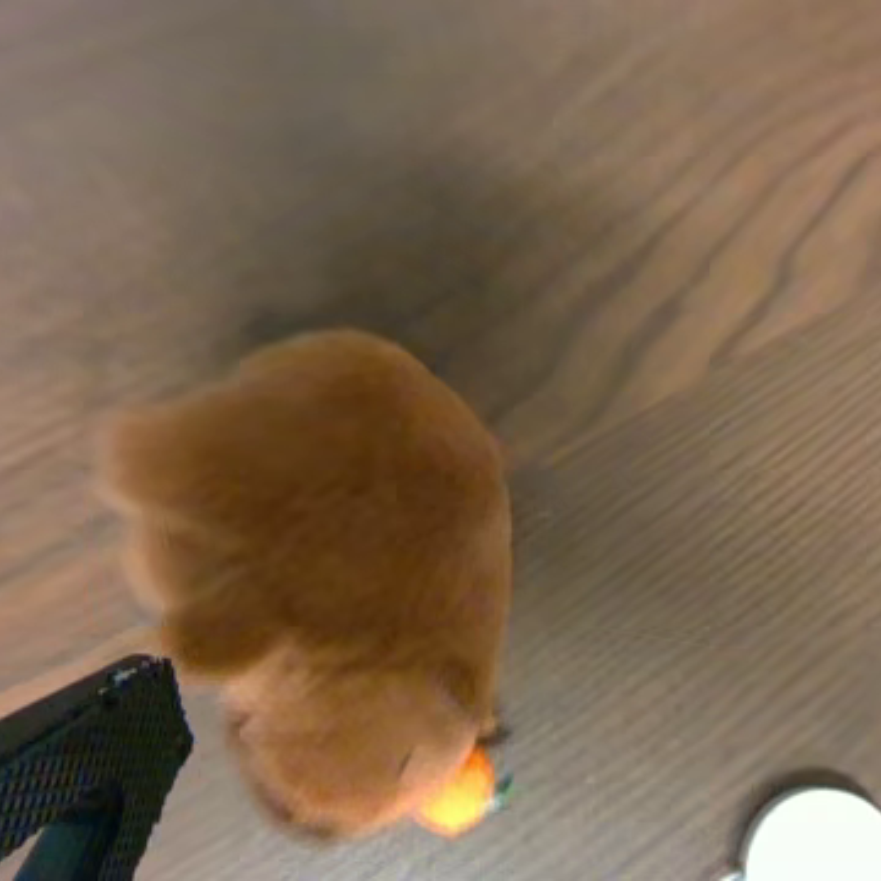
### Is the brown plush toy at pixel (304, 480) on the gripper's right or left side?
Pretty sure it's left.

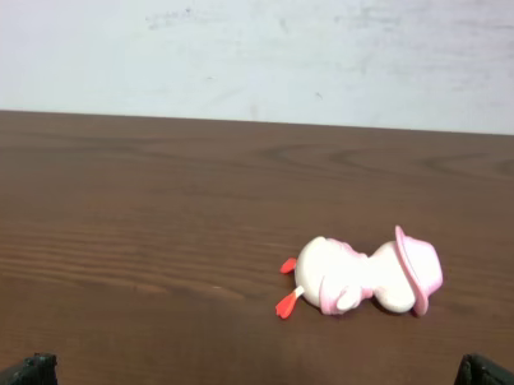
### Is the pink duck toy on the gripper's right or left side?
Pretty sure it's right.

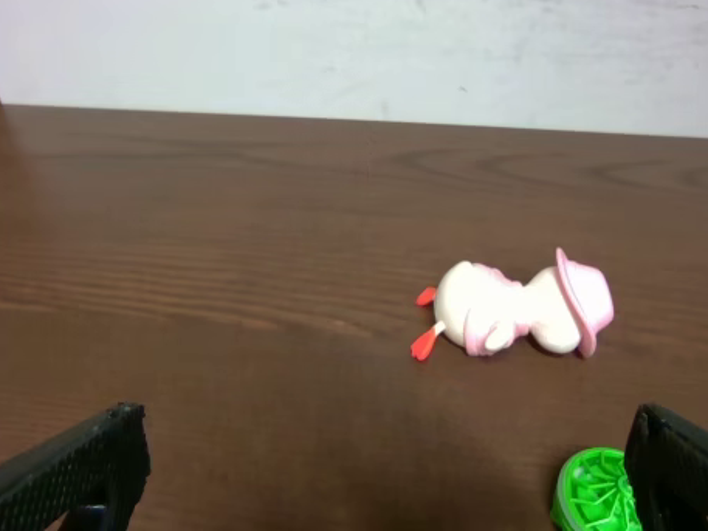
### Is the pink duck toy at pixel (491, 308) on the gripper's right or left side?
Pretty sure it's right.

